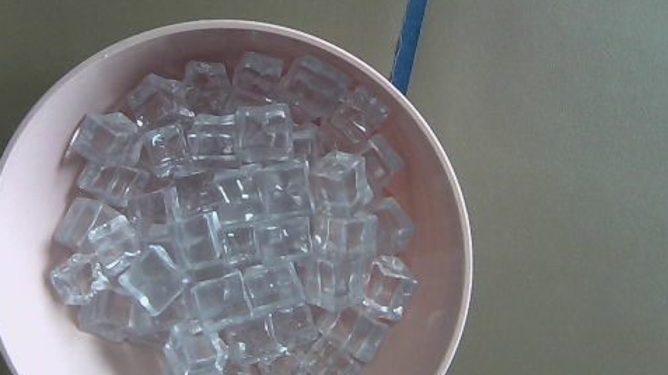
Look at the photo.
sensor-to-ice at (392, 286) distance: 31.0 cm
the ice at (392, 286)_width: 2.2 cm
